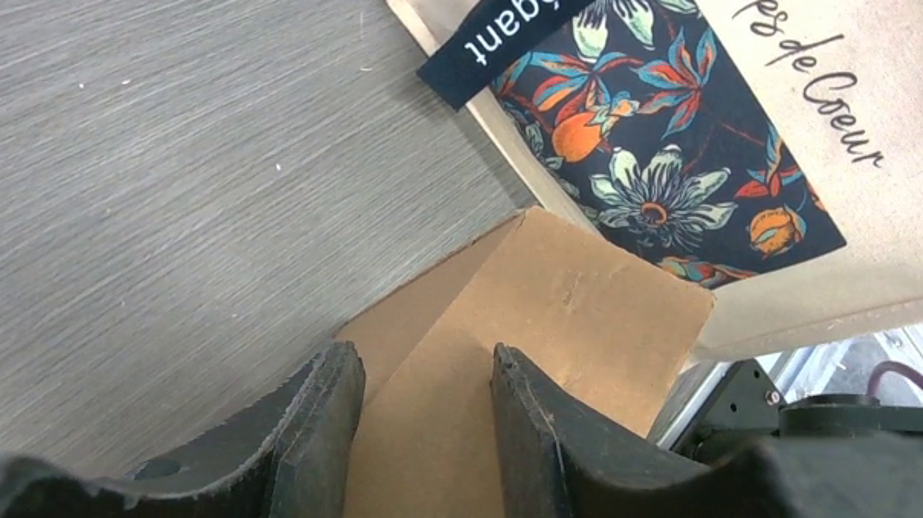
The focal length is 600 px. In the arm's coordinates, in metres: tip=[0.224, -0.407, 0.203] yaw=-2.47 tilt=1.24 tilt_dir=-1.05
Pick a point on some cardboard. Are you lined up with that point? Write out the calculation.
Cardboard: pixel (605, 320)
Spot straight below the gripper: (420, 363)
Error right in the image ≈ 0.047 m
Error up in the image ≈ 0.012 m
Image right, in the arm's axes = (cos(yaw), sin(yaw)) = (cos(-2.47), sin(-2.47)) = (-0.783, -0.622)
Image up, in the arm's axes = (-sin(yaw), cos(yaw)) = (0.622, -0.783)
Move = error right × image right + error up × image up = 0.047 × (-0.783, -0.622) + 0.012 × (0.622, -0.783) = (-0.029, -0.039) m
New position = tip + move = (0.224, -0.407) + (-0.029, -0.039) = (0.195, -0.446) m
Distance to move = √((-0.029)² + (-0.039)²) = 0.049 m
Lined up (within 0.02 m)? 0.049 ≥ 0.02, so no
